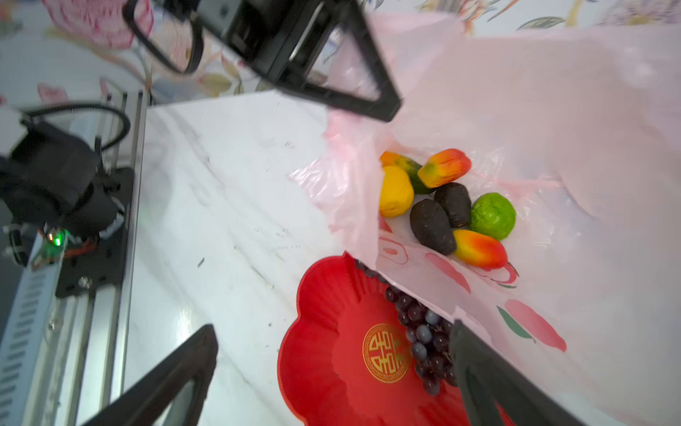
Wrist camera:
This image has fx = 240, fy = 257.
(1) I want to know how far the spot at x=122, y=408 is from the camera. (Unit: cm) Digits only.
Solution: 5.9
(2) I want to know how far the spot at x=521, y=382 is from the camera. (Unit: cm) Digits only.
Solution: 6.4
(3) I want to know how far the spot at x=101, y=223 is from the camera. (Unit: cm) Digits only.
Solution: 33.1
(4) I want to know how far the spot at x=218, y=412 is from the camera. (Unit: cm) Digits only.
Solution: 25.9
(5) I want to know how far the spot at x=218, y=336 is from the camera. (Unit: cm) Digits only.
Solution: 29.8
